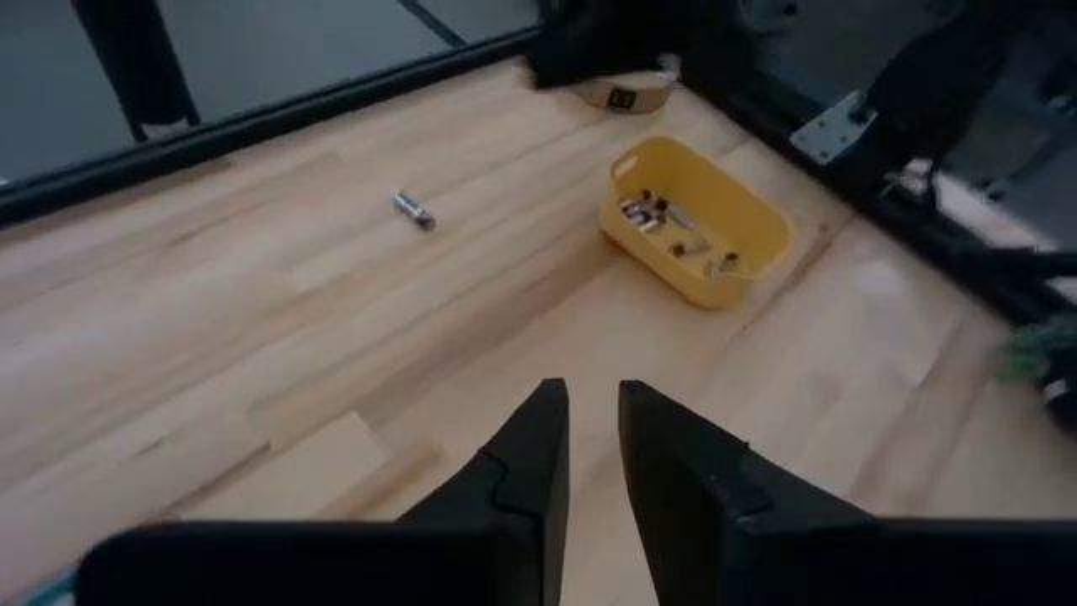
[request] Measure the yellow tray for me, longest side. Measure in cm.
[reply] 16.5 centimeters
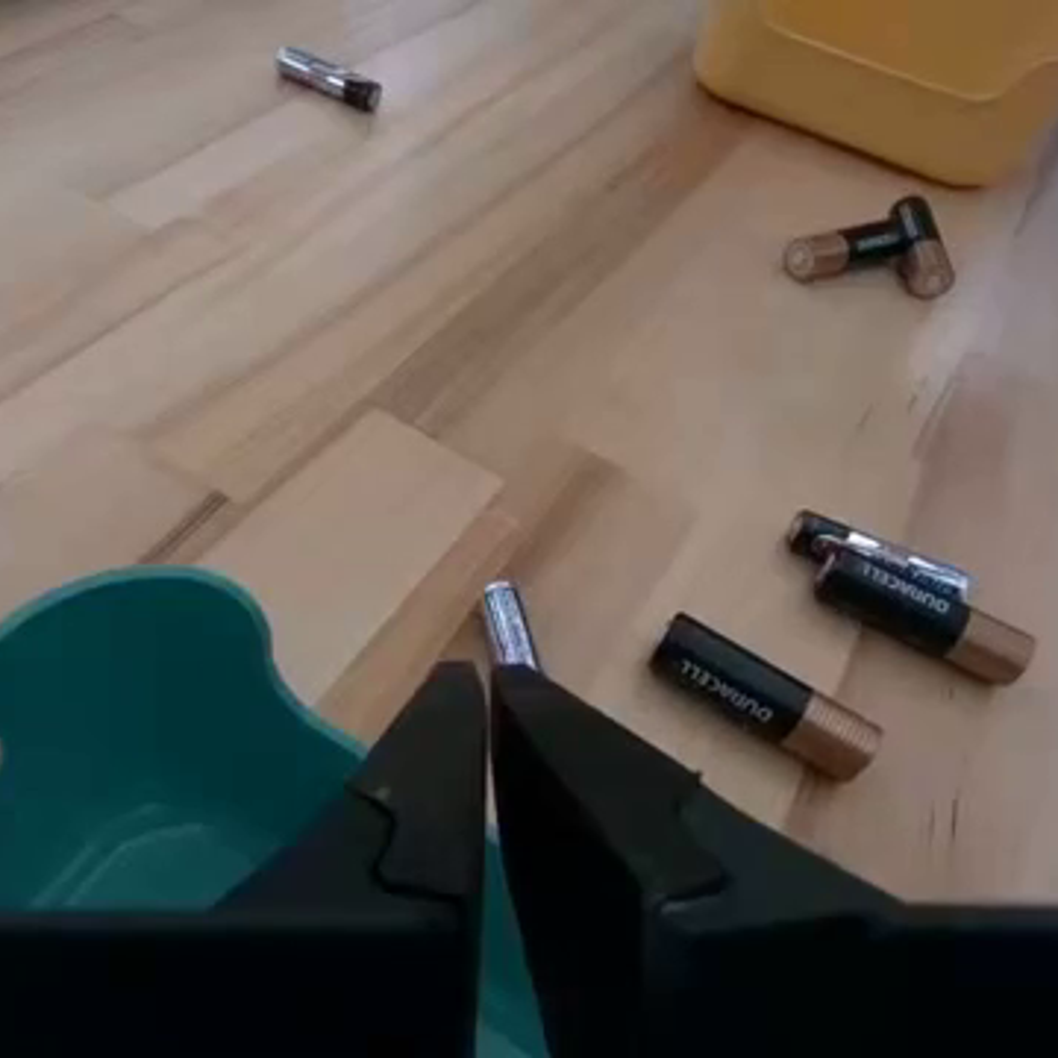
[request] Measure the black-and-copper battery at pixel (706, 665) for me, longest side. Measure in cm.
[reply] 4.8 centimeters
